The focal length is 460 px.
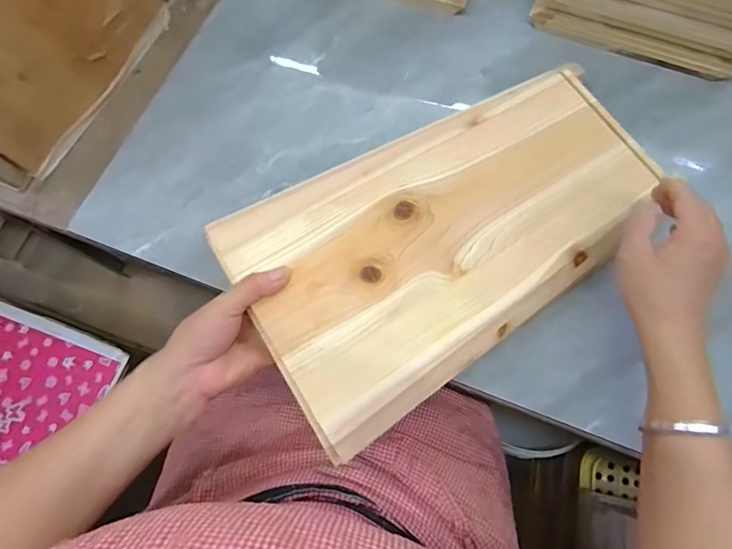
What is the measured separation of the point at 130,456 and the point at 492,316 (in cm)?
31.7

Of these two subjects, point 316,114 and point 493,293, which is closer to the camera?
point 493,293

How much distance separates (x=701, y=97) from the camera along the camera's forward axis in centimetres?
54.1

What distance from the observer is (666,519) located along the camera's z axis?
306 mm

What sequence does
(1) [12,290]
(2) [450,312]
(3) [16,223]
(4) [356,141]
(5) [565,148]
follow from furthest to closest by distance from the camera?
(1) [12,290] > (3) [16,223] > (4) [356,141] > (5) [565,148] > (2) [450,312]

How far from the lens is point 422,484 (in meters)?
0.471

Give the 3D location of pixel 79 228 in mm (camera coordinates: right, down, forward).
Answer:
(-322, -51, 537)

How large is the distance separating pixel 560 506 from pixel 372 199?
743 mm

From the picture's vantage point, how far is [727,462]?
298mm

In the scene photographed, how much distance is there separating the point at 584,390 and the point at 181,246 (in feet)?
1.492

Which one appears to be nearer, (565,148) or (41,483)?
(41,483)

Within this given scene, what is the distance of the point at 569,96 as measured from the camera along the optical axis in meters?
0.490

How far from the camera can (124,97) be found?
609 millimetres

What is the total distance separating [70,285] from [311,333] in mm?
1063

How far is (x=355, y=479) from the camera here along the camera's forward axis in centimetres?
43.6

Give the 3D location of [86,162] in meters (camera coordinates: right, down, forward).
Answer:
(-0.343, -0.138, 0.584)

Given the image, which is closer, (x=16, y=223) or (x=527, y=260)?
(x=527, y=260)

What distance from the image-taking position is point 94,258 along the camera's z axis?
1200mm

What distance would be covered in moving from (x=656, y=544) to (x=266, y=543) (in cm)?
26.6

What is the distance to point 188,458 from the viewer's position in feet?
1.641

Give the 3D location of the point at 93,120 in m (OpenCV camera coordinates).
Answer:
(-0.339, -0.192, 0.594)

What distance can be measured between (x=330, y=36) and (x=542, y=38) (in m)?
0.279

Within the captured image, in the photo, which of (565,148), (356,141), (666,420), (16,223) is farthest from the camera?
(16,223)
